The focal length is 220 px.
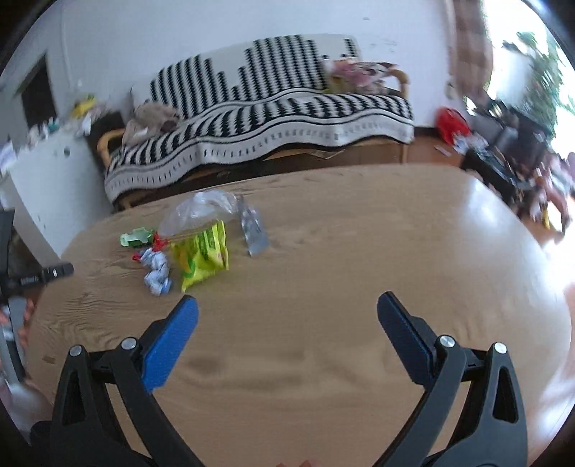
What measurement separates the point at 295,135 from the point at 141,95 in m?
1.198

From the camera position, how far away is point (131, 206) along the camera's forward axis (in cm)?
108.1

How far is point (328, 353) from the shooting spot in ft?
0.626

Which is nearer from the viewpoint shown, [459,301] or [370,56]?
[459,301]

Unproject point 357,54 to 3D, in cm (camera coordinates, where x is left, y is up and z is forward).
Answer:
(-46.1, 123.2, 106.4)

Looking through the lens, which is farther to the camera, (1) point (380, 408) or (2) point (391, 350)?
(2) point (391, 350)

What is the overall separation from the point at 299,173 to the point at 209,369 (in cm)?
38.8

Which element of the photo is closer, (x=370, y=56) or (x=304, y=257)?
(x=304, y=257)

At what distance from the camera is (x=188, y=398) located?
0.164 metres

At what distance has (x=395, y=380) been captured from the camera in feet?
0.512

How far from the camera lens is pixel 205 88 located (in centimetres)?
110.2

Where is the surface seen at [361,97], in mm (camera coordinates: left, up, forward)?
(-353, 674, 878)

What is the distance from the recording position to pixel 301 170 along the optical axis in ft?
4.639

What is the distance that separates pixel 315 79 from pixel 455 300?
4.684ft

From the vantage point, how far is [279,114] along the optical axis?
84.5 centimetres

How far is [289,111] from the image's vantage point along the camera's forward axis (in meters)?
0.846

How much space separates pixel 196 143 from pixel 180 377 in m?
0.899
